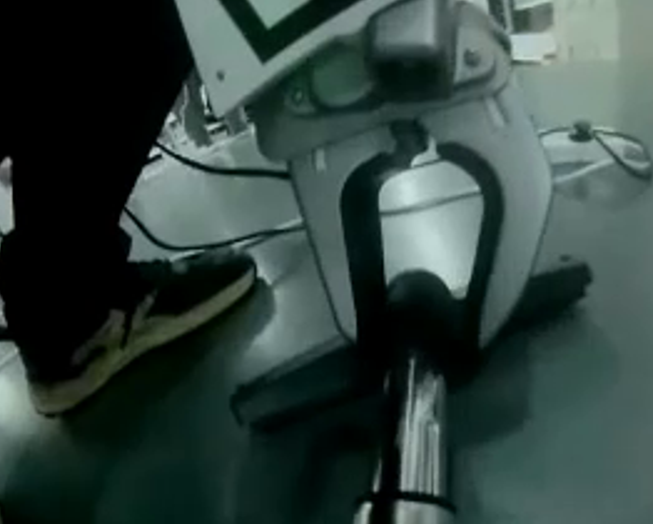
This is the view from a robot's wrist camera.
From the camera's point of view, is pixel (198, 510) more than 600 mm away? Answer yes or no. no
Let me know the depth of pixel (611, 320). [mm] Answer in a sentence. From the lens, pixel (611, 320) is about 236 mm away.
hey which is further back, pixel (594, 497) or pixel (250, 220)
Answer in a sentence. Between pixel (594, 497) and pixel (250, 220), the more distant from the lens is pixel (250, 220).
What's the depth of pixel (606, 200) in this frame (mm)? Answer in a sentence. Relative to the camera, pixel (606, 200) sits at a depth of 389 mm.
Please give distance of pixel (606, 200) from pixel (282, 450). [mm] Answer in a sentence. The actual distance between pixel (606, 200) and pixel (282, 450) is close to 451 mm.
